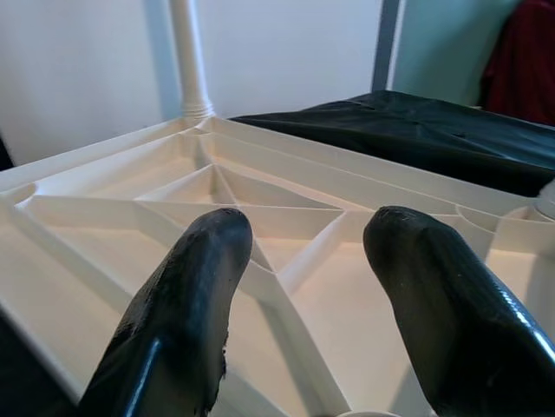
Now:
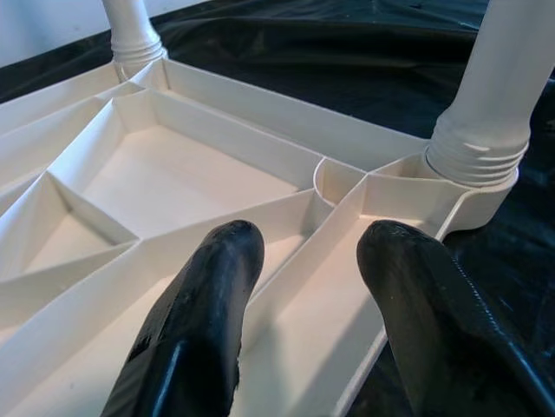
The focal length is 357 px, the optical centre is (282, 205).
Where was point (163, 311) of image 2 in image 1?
on the gripper
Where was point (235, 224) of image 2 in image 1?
on the gripper
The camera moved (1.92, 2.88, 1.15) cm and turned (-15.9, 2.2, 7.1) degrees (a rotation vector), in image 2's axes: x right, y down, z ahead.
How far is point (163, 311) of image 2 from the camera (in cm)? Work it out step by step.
Same point in image 1: it moves with the camera, so can't triangulate
Depth by eye ≈ 6.4 cm
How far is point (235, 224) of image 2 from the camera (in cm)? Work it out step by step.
Same point in image 1: it moves with the camera, so can't triangulate
Depth by eye ≈ 9.4 cm
